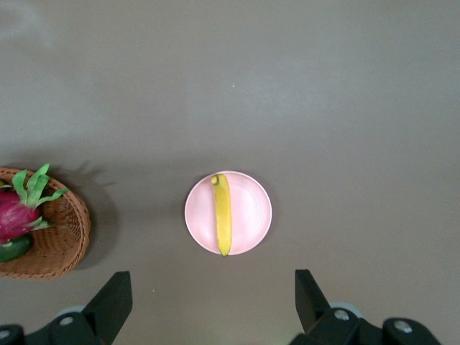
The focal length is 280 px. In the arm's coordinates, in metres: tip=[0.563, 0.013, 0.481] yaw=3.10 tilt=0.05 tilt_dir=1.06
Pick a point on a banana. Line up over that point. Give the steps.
Banana: pixel (219, 181)
Going straight down, the gripper lands at: (229, 166)
Gap right in the picture ≈ -0.018 m
Gap up in the picture ≈ -0.021 m
Picture right, in the arm's axes = (cos(yaw), sin(yaw)) = (cos(3.10), sin(3.10)) = (-0.999, 0.042)
Picture up, in the arm's axes = (-sin(yaw), cos(yaw)) = (-0.042, -0.999)
Move = gap right × picture right + gap up × picture up = -0.018 × (-0.999, 0.042) + (-0.021) × (-0.042, -0.999) = (0.019, 0.020) m
Goal = tip + move = (0.563, 0.013) + (0.019, 0.020) = (0.582, 0.033) m
Length of the move = √(0.019² + 0.020²) = 0.028 m
Lined up already (within 0.02 m)? 0.028 ≥ 0.02, so no
